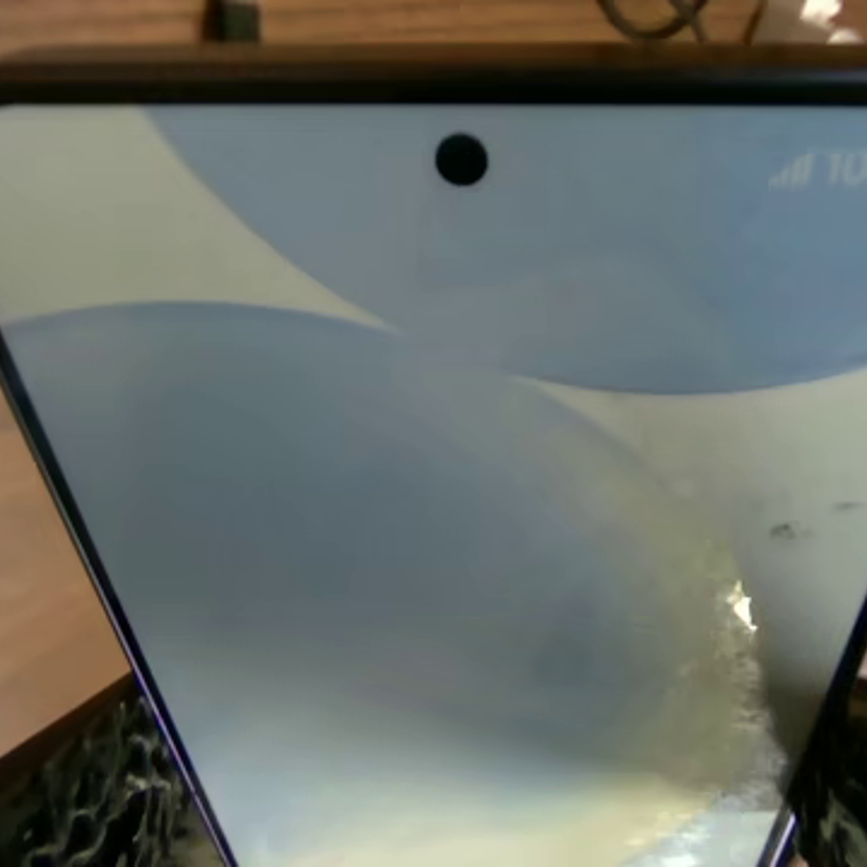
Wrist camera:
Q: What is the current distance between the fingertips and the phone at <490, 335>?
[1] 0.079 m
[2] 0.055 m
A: 2
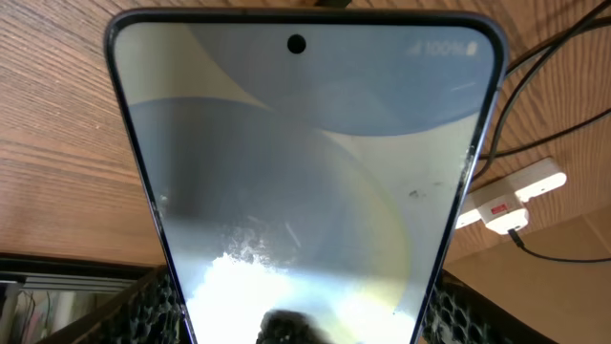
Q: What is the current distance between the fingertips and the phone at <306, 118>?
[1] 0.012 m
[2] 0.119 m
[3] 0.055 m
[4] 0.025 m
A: 3
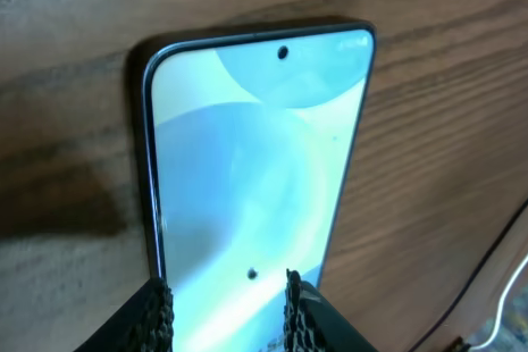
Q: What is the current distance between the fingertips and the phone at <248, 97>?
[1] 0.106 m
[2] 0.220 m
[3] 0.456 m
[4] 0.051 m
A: 4
